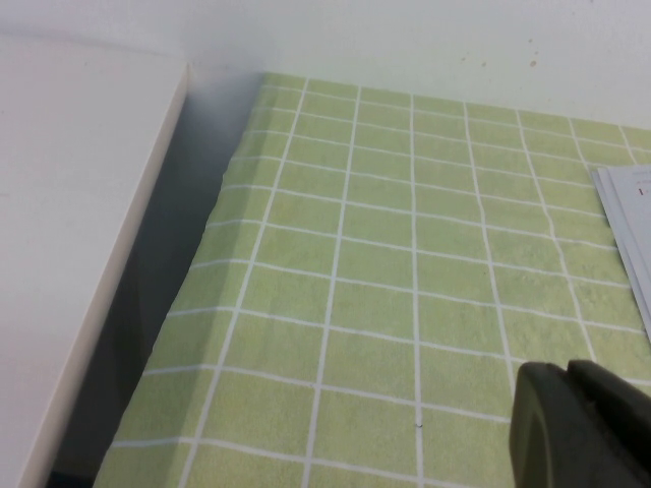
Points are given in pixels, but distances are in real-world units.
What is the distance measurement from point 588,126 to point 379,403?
0.428 m

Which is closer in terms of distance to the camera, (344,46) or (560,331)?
(560,331)

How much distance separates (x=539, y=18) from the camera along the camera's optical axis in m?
0.552

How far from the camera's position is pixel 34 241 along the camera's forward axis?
368mm

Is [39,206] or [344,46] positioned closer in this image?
[39,206]

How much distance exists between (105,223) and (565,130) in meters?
0.429

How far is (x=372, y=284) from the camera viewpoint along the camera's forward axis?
14.69 inches

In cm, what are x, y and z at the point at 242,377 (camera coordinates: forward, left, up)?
(30.3, 3.9, -5.9)

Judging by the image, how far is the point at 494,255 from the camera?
41.6 cm

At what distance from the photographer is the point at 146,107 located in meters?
0.516

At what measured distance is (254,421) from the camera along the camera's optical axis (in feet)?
0.932

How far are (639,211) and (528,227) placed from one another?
0.289ft

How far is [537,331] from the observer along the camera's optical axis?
36.3 cm

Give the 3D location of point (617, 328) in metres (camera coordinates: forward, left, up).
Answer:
(0.376, -0.179, -0.043)

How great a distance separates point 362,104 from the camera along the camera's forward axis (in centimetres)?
56.9

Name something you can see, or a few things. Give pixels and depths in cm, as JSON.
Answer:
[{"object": "white board", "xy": [71, 234], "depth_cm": 37.8}]

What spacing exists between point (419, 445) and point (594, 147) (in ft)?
1.298
